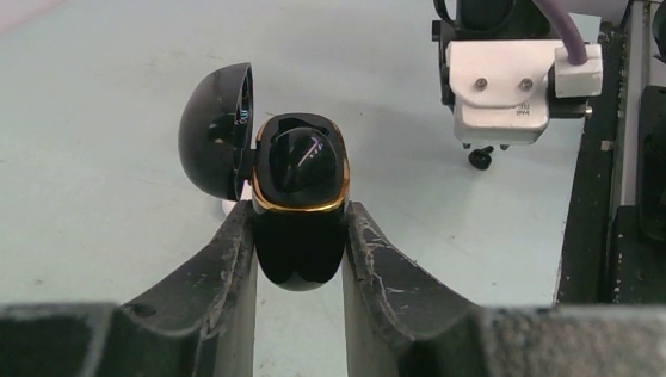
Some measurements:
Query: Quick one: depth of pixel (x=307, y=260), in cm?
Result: Pixel (x=307, y=260) sits about 11.7 centimetres away.
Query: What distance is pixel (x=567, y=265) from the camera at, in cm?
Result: I'd estimate 35.8 centimetres.
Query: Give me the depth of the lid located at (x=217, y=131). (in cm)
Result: Somewhere near 10.8 centimetres.
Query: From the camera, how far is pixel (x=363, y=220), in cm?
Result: The depth is 12.8 centimetres.
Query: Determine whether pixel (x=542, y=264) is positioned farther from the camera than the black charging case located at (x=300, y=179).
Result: Yes.
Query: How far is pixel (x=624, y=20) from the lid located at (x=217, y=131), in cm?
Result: They're about 66.9 centimetres apart.
